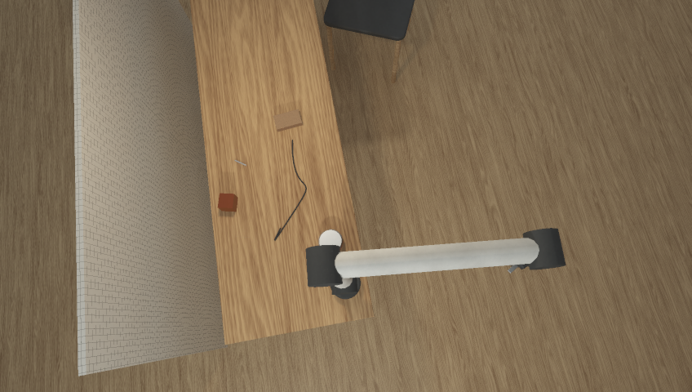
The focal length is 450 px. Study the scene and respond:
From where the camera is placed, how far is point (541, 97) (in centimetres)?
267.1

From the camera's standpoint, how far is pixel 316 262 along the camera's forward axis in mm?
995

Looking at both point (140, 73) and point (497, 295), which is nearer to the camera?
point (140, 73)

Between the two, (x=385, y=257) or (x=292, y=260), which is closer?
(x=385, y=257)

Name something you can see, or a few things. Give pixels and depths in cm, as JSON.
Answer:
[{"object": "box", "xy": [287, 120], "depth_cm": 168.0}, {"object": "block", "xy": [228, 202], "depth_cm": 156.9}, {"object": "can", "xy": [330, 238], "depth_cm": 154.2}]

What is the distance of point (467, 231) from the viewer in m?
2.466

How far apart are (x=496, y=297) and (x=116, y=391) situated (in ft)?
6.679

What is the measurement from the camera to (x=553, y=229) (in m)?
1.036

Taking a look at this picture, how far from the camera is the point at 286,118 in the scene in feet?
5.521

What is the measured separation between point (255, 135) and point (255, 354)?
123.3 cm

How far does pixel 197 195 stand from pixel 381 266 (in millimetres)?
1554

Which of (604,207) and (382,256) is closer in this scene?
(382,256)

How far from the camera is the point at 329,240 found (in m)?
1.540

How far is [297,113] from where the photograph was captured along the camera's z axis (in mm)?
1686

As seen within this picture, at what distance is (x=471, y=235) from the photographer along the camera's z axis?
245.9 cm

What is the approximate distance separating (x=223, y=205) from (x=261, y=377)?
115.7 centimetres

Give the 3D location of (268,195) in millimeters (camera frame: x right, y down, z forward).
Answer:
(-284, -1, 1627)

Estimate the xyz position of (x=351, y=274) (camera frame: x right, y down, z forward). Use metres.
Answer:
(0.012, 0.178, 1.010)
